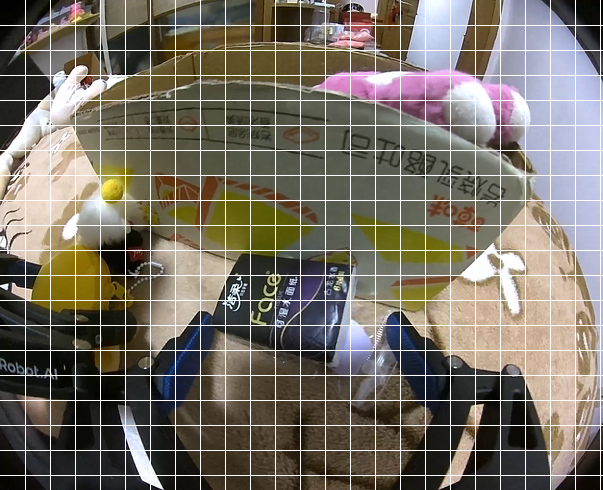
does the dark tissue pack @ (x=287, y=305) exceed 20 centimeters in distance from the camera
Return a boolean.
false
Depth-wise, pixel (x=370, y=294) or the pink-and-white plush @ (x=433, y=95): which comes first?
the pink-and-white plush @ (x=433, y=95)
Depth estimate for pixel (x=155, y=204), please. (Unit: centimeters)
around 11.9 centimeters
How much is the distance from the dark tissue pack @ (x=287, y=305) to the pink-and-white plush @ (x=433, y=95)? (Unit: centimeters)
around 9.7 centimeters
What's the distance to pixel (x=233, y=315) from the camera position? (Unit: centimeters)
around 10.4 centimeters
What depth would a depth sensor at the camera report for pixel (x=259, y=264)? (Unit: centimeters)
around 11.7 centimeters
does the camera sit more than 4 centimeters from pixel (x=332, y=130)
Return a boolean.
true
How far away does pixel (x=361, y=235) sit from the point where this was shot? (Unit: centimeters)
around 9.0 centimeters
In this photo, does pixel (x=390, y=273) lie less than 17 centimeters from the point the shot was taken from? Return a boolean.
true
